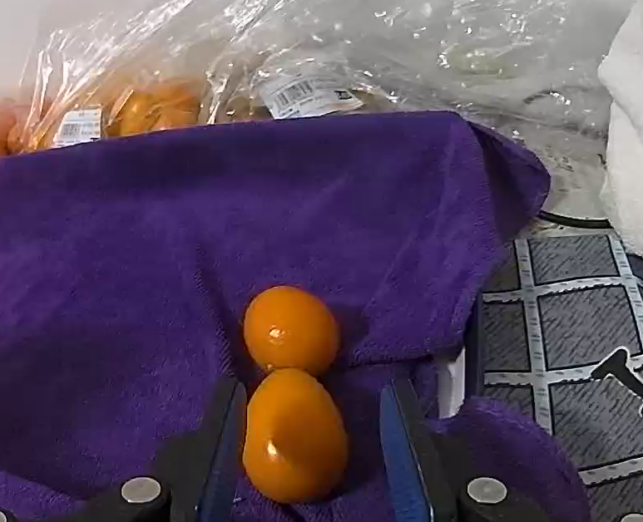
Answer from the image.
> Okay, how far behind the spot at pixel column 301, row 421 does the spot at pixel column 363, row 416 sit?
2.2 centimetres
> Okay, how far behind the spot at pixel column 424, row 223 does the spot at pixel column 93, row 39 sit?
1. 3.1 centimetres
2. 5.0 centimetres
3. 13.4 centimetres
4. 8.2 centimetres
3
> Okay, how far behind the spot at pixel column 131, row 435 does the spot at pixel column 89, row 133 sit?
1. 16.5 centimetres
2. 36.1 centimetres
1
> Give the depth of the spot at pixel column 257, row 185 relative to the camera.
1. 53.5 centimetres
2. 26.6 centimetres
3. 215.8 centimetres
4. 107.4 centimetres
2
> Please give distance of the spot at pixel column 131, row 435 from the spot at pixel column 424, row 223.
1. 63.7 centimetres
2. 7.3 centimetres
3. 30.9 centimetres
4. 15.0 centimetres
4
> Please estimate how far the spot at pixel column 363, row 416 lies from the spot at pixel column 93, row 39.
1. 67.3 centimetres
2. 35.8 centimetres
2
